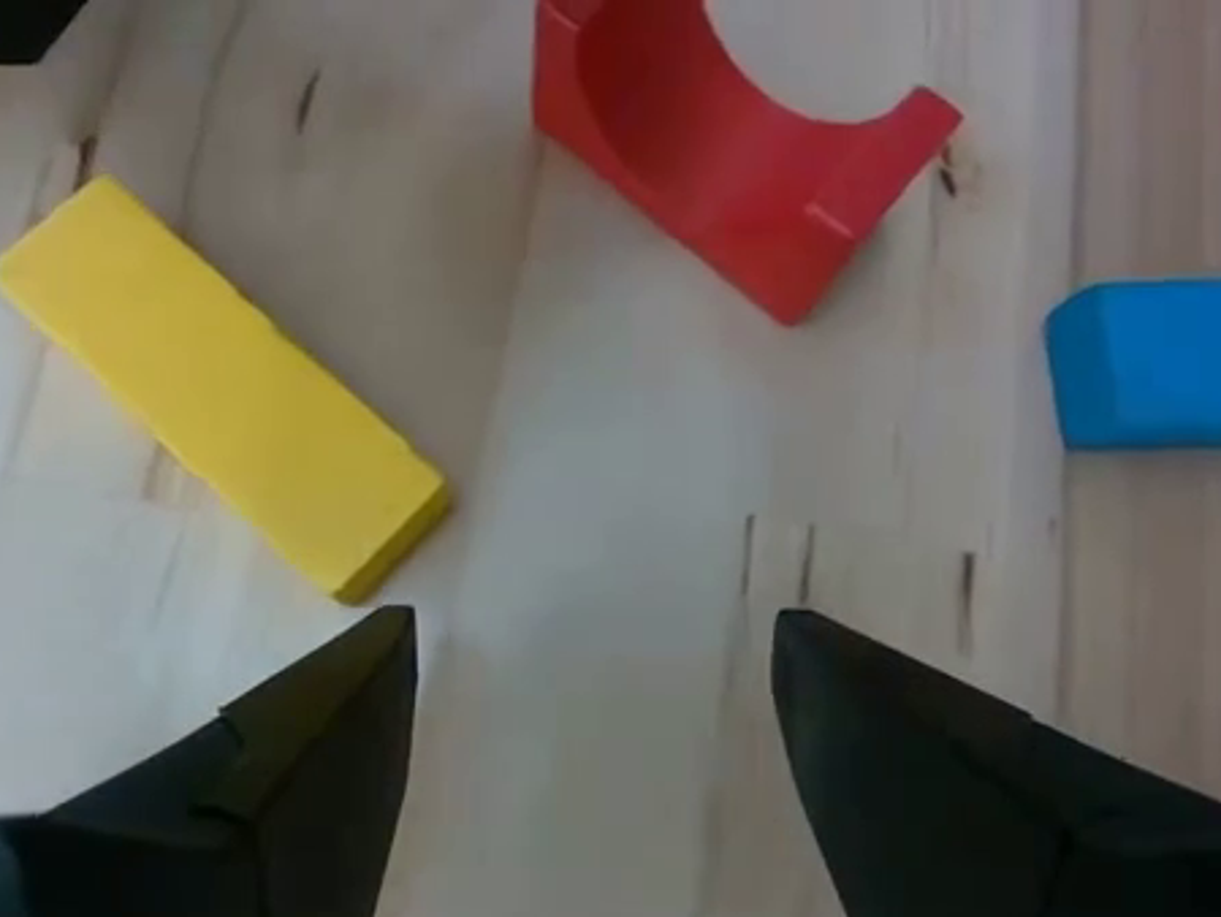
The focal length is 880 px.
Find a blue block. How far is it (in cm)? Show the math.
Pixel: (1219, 367)
Endpoints: (1212, 277), (1215, 445)
Span in the image = sqrt((1215 - 1212)^2 + (445 - 277)^2) = 168 px
Actual span ≈ 2.7 cm
Distance = focal length * actual span / span in the image = 880 * 2.7 / 168 = 14.1 cm
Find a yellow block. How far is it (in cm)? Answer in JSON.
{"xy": [215, 381], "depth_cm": 13.3}
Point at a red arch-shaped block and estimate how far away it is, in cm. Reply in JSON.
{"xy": [731, 153], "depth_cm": 14.6}
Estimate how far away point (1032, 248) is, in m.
0.157
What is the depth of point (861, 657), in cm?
9.0
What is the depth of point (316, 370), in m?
0.135
